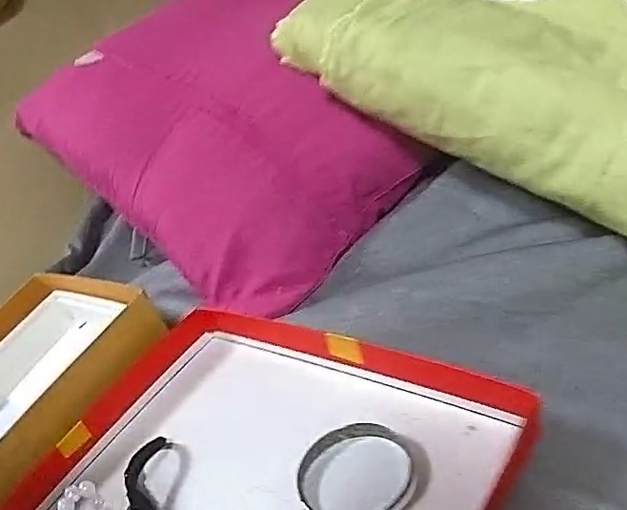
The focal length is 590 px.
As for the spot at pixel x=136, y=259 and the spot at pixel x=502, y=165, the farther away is the spot at pixel x=136, y=259.
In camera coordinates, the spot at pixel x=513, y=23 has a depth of 466 mm.
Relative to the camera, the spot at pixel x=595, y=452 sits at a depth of 271 mm.
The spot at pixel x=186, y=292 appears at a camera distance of 519 mm.
